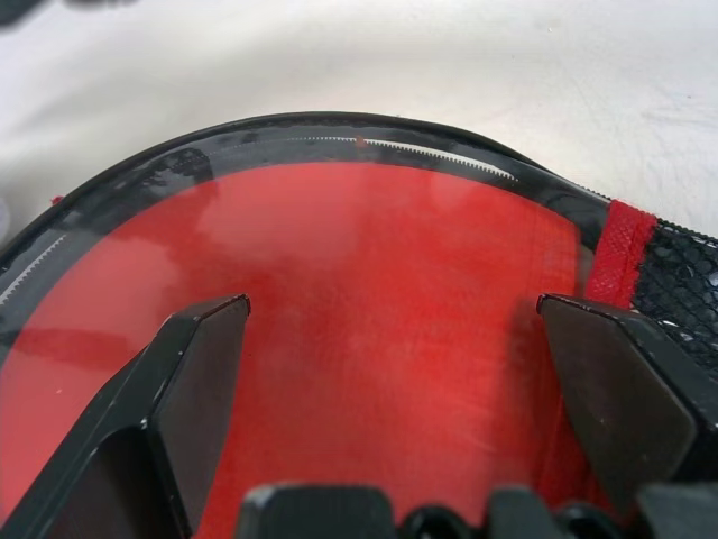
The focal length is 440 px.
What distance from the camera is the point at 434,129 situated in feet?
0.474

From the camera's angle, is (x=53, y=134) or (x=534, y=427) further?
(x=53, y=134)

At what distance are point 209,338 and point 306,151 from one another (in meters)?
0.087

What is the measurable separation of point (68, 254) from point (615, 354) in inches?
5.99

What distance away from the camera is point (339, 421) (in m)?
0.098

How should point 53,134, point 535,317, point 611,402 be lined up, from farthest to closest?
1. point 53,134
2. point 535,317
3. point 611,402

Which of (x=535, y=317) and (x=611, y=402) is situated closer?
(x=611, y=402)

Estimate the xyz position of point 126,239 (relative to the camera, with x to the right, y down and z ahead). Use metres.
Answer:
(-0.073, -0.010, 0.139)

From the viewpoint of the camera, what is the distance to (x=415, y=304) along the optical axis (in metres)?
0.112

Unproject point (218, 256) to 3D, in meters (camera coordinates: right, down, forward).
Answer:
(-0.040, -0.004, 0.129)

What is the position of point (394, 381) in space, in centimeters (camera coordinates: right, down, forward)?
(0.8, 2.5, 10.2)

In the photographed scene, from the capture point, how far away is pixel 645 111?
0.151 meters

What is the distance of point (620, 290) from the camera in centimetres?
10.4

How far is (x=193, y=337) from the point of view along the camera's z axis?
0.235ft

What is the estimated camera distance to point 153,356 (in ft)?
0.223

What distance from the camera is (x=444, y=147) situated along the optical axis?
0.139 metres

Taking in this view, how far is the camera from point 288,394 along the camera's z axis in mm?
103

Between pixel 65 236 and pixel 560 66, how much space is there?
19.0cm

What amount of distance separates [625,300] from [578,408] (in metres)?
0.033

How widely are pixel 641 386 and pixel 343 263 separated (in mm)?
74

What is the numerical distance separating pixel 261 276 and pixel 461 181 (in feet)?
0.209

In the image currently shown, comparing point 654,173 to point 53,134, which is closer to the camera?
point 654,173

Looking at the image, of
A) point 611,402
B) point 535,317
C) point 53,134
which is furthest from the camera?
point 53,134
